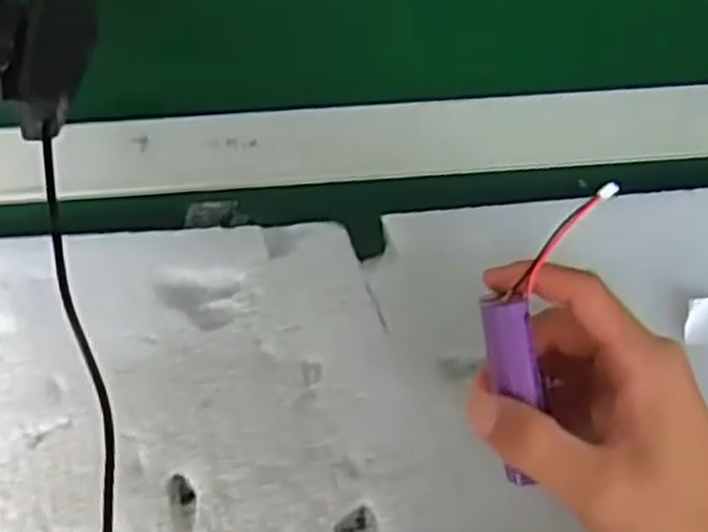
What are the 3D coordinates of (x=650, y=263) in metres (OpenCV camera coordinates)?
(0.136, -0.001, 0.353)

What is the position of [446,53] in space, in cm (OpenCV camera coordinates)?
(8.0, -18.1, 66.0)

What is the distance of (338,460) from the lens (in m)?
0.347

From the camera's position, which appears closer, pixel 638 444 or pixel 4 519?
pixel 638 444

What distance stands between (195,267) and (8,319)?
0.273ft

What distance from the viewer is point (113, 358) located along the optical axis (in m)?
0.366

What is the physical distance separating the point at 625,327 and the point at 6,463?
259 millimetres

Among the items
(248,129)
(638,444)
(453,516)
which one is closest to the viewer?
(638,444)

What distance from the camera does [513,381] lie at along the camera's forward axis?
0.953ft

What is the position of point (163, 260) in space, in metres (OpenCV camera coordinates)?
(-0.085, -0.004, 0.378)

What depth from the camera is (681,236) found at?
353 mm

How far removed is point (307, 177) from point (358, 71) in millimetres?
305

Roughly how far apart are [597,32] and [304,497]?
404 mm

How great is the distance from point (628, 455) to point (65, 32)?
0.985 feet

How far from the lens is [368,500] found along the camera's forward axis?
34.1cm

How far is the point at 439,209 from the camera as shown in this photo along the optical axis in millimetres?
378

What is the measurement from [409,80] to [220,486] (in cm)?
42.2

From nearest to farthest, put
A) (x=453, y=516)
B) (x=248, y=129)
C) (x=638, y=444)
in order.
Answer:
(x=638, y=444) < (x=453, y=516) < (x=248, y=129)

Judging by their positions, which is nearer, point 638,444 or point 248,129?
point 638,444

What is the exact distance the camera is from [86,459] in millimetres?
357

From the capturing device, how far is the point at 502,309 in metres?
0.289

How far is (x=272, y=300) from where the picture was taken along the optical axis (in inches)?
14.38
